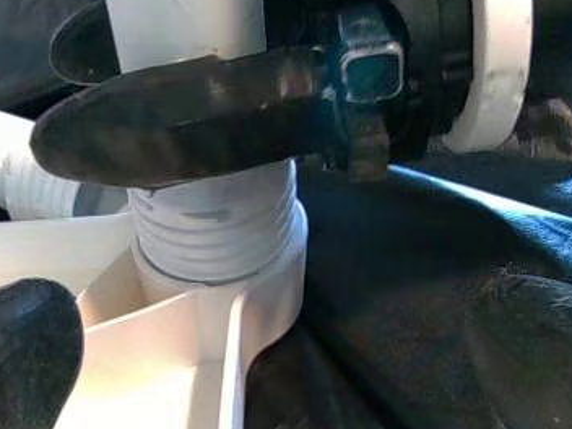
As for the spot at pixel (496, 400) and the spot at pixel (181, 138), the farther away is the spot at pixel (181, 138).
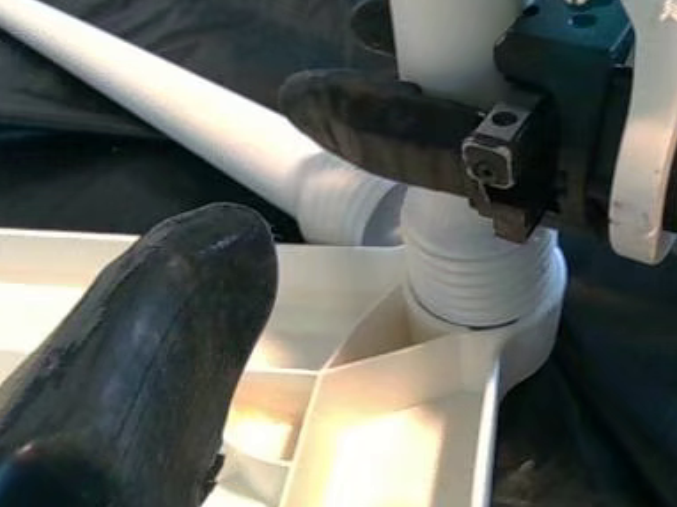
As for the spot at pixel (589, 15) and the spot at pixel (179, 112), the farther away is the spot at pixel (179, 112).
